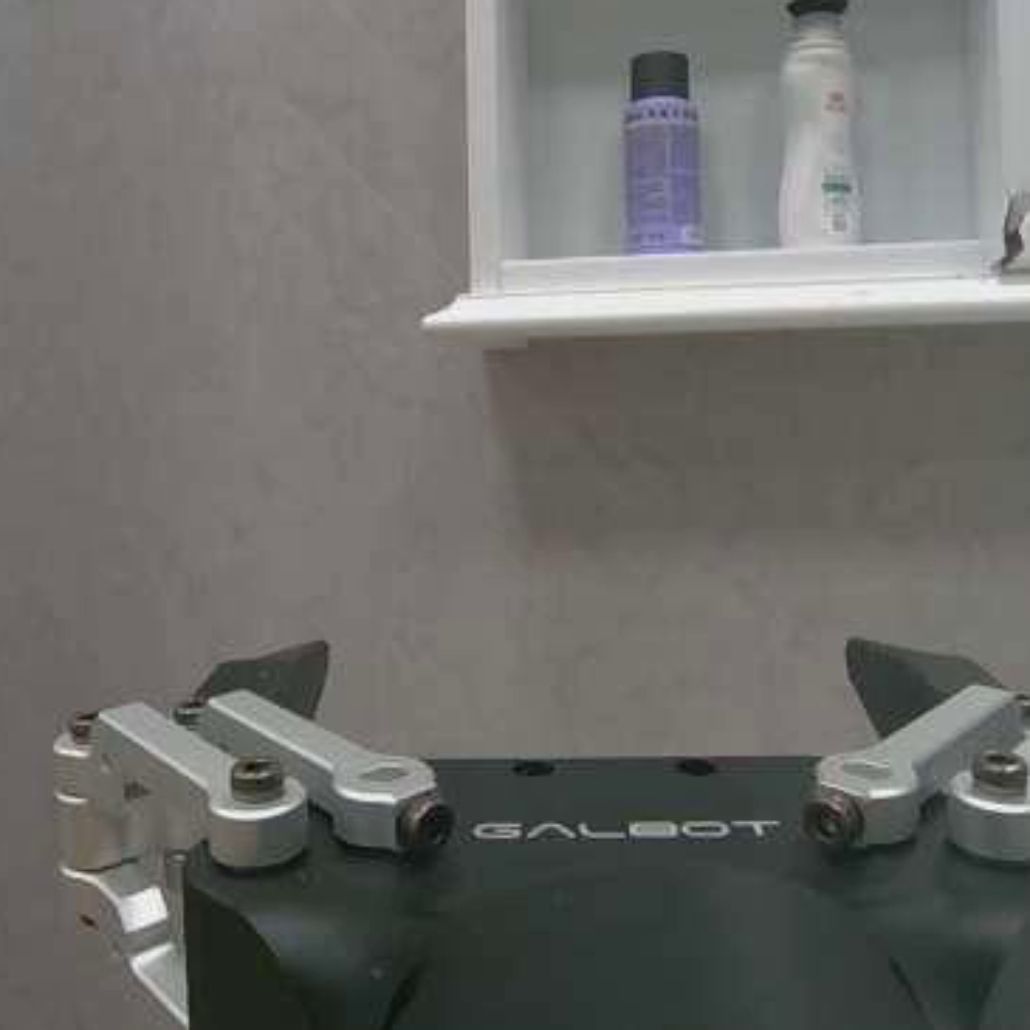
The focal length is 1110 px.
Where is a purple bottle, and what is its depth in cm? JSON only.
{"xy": [658, 156], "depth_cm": 62.1}
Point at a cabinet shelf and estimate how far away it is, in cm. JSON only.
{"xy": [754, 297], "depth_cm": 56.2}
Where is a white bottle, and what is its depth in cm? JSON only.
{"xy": [819, 131], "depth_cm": 61.0}
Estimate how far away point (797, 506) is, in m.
0.668
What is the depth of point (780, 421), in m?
0.670
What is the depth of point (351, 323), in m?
0.730
